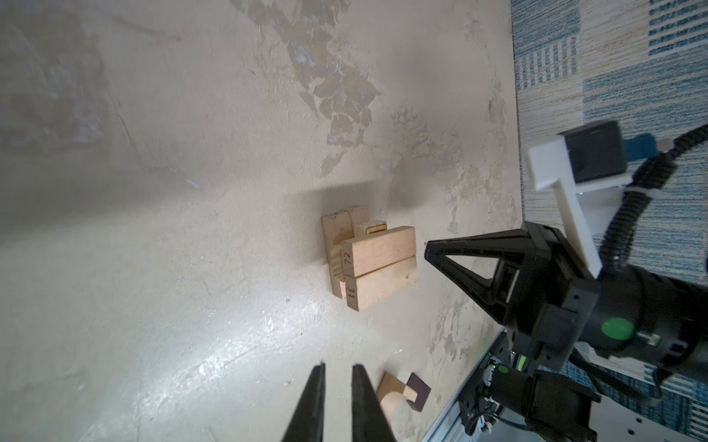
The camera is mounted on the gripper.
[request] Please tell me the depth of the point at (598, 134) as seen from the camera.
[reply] 15.0 cm.
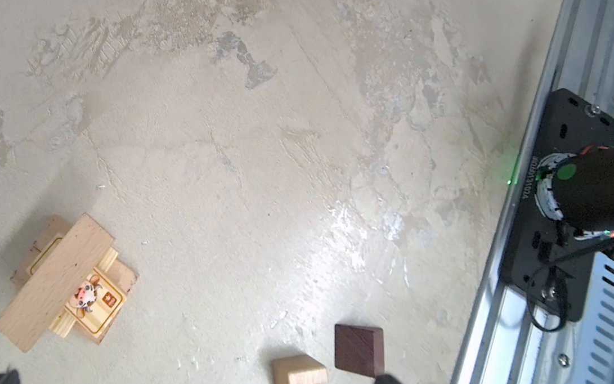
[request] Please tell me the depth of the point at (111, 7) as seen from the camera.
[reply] 28.3 cm.
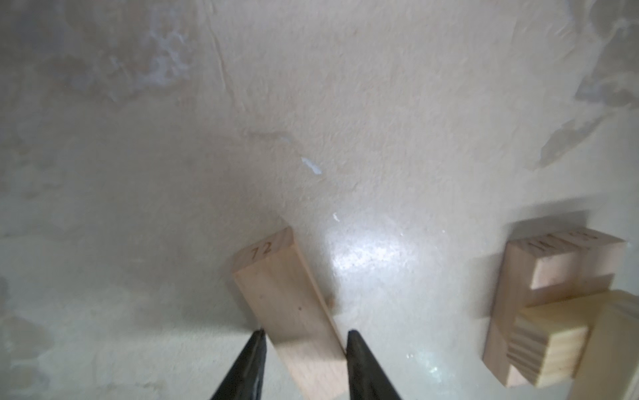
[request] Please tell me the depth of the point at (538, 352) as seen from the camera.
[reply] 9.7 cm.
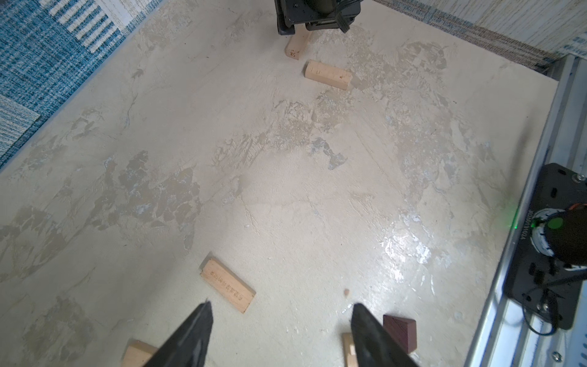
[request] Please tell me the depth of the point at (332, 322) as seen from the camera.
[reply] 26.4 cm.
